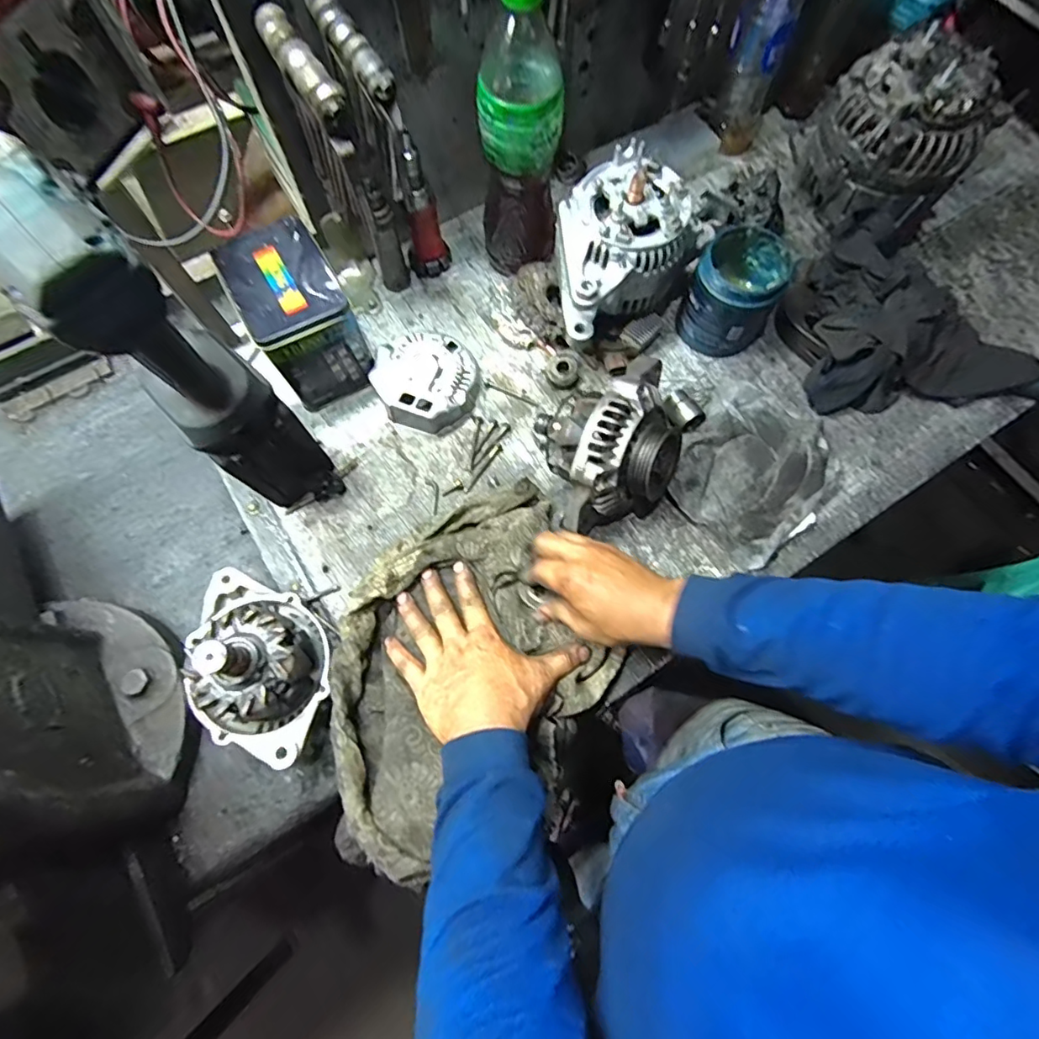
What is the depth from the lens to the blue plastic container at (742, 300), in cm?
57.3
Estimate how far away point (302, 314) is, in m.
0.49
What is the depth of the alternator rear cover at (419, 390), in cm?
57.5
